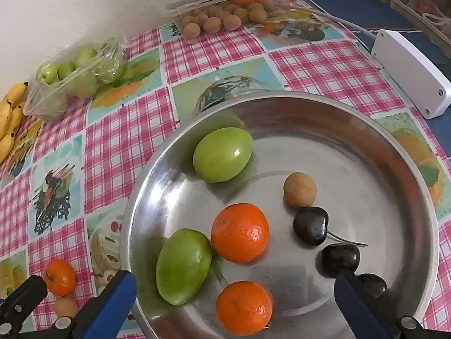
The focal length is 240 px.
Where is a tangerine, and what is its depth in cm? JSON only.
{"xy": [240, 229], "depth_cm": 15.0}
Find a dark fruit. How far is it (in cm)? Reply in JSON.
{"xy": [336, 257], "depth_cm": 14.4}
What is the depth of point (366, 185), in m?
0.173
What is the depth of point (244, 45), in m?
0.251
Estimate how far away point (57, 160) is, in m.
0.253
